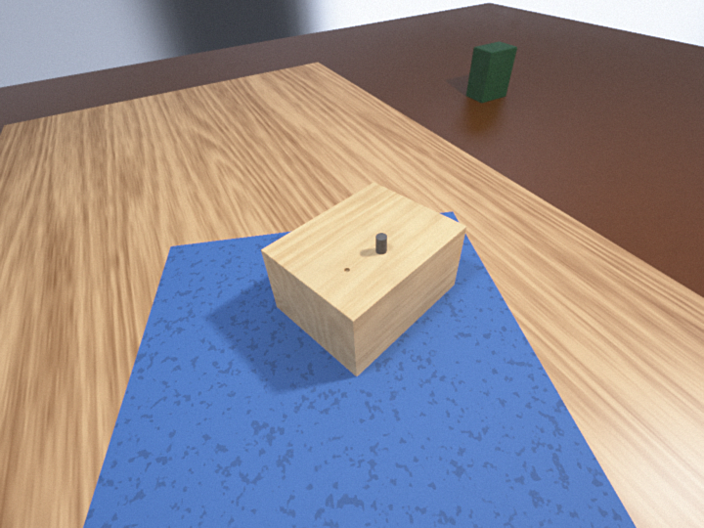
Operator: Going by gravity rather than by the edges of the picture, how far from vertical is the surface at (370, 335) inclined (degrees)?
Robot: ~0°
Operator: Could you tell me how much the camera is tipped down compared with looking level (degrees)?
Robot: ~44°
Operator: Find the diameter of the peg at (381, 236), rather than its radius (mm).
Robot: ~10 mm
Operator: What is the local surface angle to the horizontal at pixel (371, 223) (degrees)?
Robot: ~0°
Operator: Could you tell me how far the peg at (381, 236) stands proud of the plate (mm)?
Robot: ~16 mm
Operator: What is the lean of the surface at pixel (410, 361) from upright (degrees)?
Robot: ~90°
